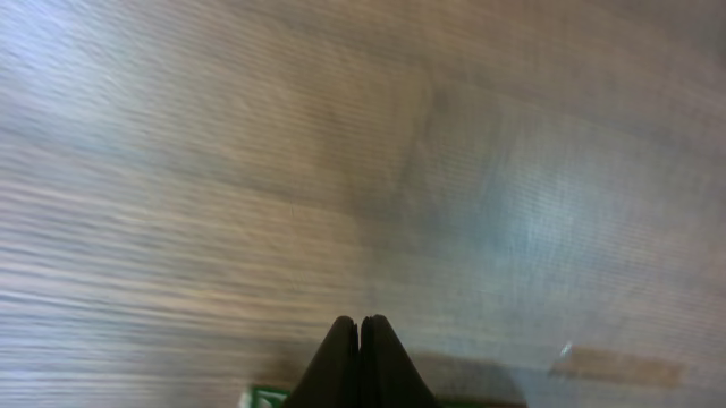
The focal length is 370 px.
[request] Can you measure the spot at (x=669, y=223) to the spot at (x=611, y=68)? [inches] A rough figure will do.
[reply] 3
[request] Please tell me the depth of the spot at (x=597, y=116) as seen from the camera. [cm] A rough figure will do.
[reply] 15
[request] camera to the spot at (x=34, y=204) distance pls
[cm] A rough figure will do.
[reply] 10
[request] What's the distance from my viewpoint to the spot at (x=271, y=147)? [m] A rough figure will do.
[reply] 0.12
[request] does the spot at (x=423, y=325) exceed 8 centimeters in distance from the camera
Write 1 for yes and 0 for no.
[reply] 1
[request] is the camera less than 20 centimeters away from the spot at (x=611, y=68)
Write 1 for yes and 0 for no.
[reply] 1
